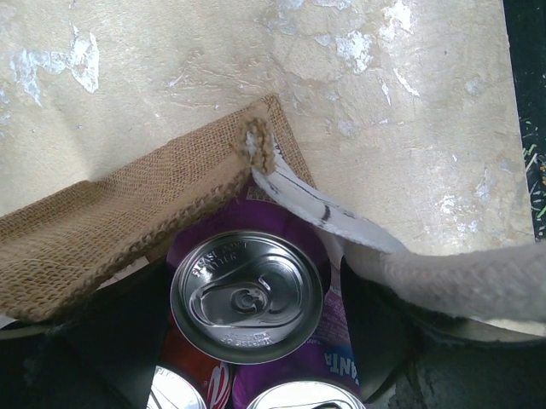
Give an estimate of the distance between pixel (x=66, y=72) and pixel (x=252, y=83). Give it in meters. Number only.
0.117

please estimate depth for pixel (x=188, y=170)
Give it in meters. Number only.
0.186

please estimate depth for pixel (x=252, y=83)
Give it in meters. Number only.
0.205

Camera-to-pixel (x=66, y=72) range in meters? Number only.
0.206

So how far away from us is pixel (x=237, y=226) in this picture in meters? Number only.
0.114

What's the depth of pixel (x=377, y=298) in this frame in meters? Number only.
0.095

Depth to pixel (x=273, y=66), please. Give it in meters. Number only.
0.202

